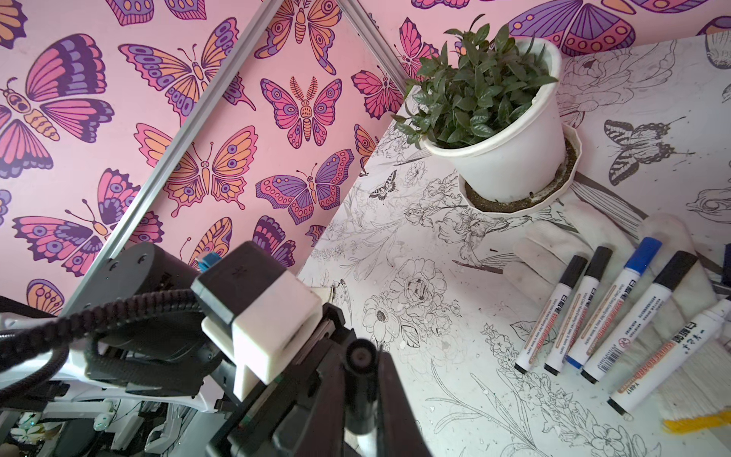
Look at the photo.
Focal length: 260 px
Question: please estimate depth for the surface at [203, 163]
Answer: About 61 centimeters.

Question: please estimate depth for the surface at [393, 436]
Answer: About 6 centimeters.

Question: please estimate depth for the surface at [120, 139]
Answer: About 53 centimeters.

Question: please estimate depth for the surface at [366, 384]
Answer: About 8 centimeters.

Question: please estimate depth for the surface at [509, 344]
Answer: About 31 centimeters.

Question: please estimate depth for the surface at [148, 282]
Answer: About 14 centimeters.

